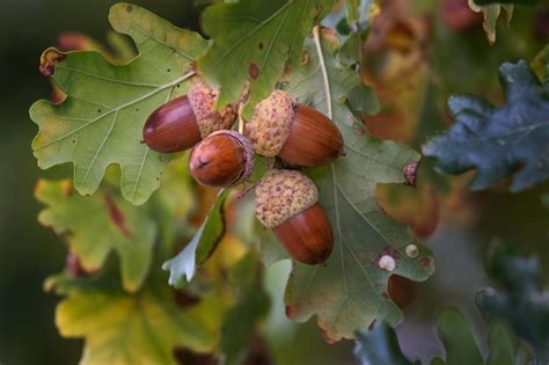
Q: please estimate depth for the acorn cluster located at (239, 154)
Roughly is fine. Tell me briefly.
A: Around 47 centimetres.
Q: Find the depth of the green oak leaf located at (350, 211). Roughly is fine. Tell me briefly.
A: Roughly 50 centimetres from the viewpoint.
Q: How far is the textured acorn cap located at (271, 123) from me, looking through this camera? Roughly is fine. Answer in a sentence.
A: The depth is 48 centimetres.
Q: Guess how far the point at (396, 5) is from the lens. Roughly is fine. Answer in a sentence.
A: I'd say 67 centimetres.
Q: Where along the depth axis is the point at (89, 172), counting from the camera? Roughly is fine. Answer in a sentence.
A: I'd say 50 centimetres.
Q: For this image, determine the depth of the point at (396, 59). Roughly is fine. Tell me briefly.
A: 66 centimetres, roughly.
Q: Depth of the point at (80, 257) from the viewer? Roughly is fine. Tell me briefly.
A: 62 centimetres from the camera.
